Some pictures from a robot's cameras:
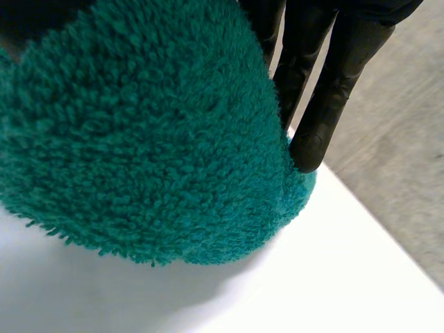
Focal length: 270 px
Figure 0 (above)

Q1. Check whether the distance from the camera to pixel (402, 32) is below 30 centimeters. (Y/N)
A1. N

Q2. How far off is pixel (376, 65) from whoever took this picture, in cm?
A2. 55.1

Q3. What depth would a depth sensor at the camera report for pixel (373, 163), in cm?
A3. 53.3

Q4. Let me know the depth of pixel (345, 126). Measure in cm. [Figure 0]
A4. 57.8

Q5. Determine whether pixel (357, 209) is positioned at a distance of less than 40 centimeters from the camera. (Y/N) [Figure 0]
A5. N

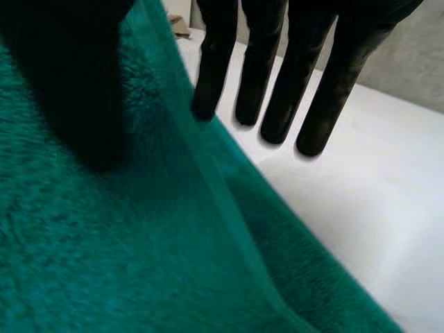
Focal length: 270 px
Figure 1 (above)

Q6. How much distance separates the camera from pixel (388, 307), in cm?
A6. 15.1

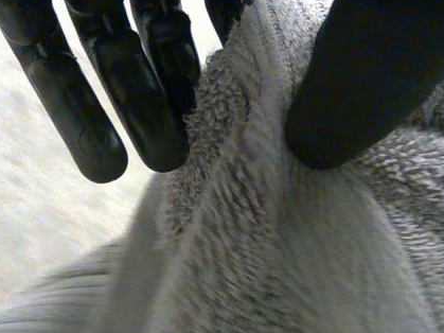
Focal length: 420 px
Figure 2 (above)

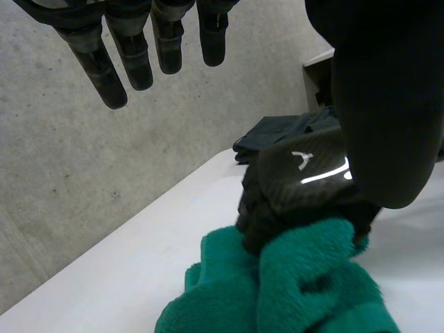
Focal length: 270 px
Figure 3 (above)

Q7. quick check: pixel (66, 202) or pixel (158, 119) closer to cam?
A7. pixel (66, 202)

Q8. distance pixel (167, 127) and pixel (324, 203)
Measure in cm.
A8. 69.0

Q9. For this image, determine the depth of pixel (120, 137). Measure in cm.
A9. 70.5

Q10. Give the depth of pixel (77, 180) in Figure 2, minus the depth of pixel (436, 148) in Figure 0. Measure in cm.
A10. 15.0

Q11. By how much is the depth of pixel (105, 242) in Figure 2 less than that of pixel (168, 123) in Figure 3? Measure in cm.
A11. 20.6

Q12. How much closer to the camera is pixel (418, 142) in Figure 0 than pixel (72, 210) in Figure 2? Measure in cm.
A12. 11.6

